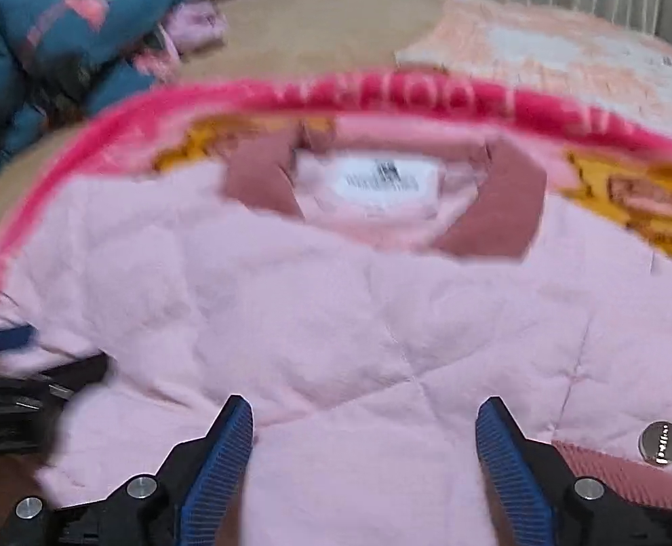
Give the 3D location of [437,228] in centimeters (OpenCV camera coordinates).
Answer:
(6.3, -2.8, 25.4)

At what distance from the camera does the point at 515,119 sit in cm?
37.9

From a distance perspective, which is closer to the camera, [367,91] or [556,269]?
[556,269]

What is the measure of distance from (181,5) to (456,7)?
2.323ft

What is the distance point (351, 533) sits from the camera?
3.98 inches

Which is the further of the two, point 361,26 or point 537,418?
point 361,26

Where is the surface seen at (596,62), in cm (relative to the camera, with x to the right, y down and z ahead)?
(48.6, -41.7, 60.7)

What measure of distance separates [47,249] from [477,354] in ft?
0.880

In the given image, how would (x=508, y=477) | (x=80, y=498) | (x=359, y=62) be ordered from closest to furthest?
(x=508, y=477)
(x=80, y=498)
(x=359, y=62)

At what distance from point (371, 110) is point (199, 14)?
2.023ft

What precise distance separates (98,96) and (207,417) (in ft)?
2.234

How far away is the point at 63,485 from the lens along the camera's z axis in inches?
4.47

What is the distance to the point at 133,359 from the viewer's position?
163 millimetres

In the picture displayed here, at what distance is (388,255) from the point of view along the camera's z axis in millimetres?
180

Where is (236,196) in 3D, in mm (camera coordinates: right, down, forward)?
(-69, -53, 280)

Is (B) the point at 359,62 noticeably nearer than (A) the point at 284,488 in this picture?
No

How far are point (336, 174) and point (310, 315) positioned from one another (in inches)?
7.03

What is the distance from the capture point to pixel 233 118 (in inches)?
17.30

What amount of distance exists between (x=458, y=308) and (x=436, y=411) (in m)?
0.042

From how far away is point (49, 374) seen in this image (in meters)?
0.146

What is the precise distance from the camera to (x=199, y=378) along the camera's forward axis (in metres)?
0.146

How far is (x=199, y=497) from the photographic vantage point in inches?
2.95

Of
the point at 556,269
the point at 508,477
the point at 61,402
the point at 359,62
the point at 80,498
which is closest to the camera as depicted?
the point at 508,477
